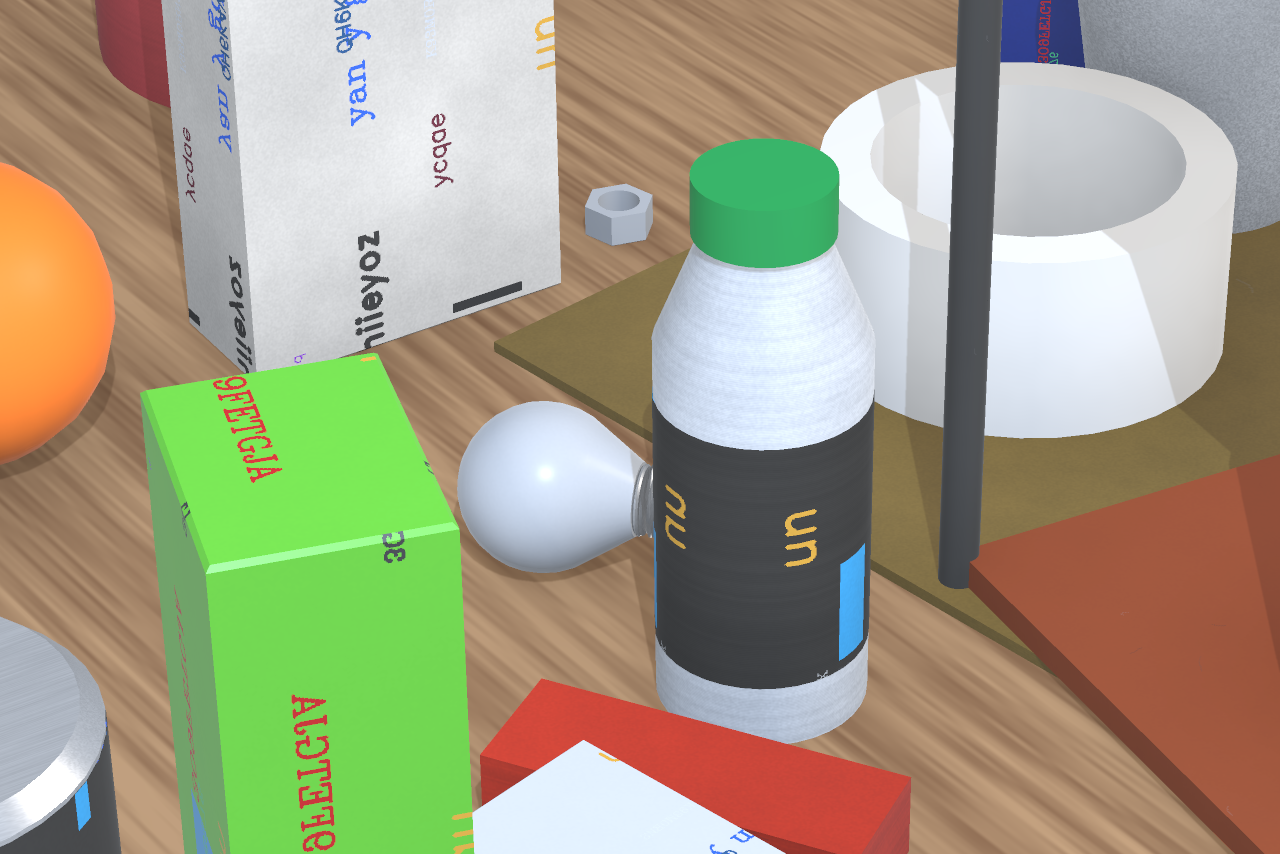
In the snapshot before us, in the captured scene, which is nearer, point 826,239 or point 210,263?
point 826,239

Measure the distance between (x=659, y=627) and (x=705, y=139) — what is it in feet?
0.836

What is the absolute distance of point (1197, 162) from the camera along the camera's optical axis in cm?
93.3

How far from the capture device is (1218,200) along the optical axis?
917 millimetres

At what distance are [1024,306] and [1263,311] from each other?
94mm

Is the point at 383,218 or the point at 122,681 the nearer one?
the point at 122,681

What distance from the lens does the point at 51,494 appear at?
909mm

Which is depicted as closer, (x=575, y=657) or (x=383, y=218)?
(x=575, y=657)

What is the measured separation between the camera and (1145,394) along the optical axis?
921mm

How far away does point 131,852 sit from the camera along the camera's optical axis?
79.7cm

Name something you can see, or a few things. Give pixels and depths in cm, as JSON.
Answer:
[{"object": "bottle", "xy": [763, 453], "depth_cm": 78.5}]

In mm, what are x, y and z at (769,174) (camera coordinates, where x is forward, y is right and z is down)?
(776, 26, -51)

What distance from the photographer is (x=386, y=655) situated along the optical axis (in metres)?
0.533

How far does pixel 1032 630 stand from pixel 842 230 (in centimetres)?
12.5

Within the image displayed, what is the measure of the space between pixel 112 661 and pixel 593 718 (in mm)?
119

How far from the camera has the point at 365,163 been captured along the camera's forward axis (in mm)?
935

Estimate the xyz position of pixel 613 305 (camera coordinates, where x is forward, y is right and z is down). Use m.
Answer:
(0.973, -0.007, -0.030)

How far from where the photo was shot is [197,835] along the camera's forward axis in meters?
0.580
